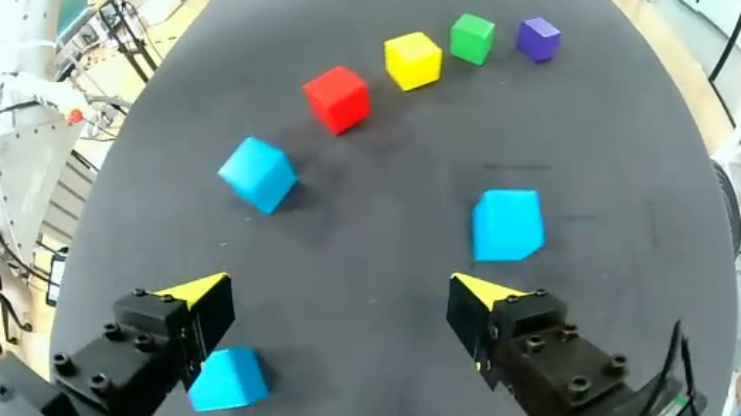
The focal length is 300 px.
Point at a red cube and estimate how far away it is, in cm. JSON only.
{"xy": [336, 95], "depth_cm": 18.6}
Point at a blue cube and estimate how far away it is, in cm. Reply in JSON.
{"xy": [258, 170], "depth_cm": 16.3}
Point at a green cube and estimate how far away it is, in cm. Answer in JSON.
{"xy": [472, 31], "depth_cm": 21.0}
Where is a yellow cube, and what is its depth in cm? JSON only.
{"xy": [413, 55], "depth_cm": 19.9}
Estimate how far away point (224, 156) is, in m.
0.21
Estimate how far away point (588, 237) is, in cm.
14.5
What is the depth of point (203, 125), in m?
0.23
